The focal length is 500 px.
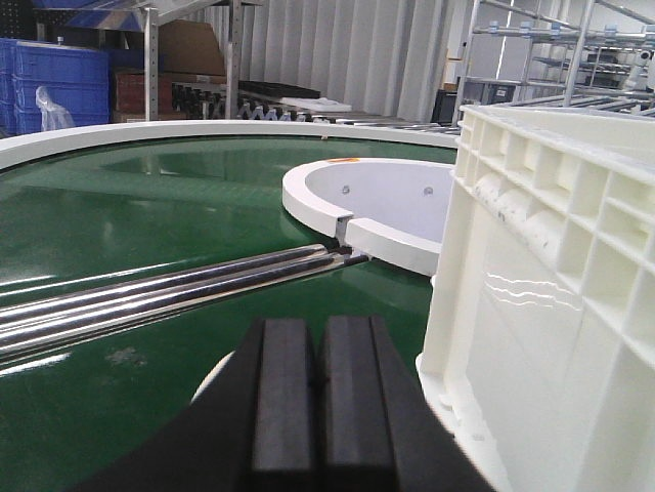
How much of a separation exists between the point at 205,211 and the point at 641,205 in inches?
26.20

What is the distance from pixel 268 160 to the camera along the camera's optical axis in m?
1.176

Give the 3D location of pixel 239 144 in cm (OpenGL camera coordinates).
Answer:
(-19.3, 21.1, -133.0)

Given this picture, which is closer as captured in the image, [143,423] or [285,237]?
[143,423]

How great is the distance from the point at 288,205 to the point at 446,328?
0.434m

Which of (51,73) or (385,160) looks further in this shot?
(51,73)

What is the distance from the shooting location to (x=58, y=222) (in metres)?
0.692

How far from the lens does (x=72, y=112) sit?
8.062 ft

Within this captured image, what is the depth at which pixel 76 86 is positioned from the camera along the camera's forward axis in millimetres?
2438

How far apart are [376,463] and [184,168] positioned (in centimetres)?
100.7

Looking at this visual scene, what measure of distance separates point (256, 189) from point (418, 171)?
0.397 metres

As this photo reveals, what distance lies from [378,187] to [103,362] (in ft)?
2.560

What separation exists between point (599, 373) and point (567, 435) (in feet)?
0.126

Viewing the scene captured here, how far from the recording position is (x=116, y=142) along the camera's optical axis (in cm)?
118.7

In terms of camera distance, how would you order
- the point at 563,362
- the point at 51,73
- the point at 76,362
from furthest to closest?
the point at 51,73
the point at 76,362
the point at 563,362

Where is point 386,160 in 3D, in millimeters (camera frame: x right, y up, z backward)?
(165, 144, -1141)

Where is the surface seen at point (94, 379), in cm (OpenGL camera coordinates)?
(-16.7, -11.9, -39.0)

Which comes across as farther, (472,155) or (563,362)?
(472,155)

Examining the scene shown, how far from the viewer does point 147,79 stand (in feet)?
6.685

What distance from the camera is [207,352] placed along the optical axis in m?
0.437

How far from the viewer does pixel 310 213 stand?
2.411ft

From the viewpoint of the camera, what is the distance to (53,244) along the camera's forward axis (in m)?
0.621

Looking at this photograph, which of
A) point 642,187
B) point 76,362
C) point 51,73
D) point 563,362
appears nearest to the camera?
point 642,187
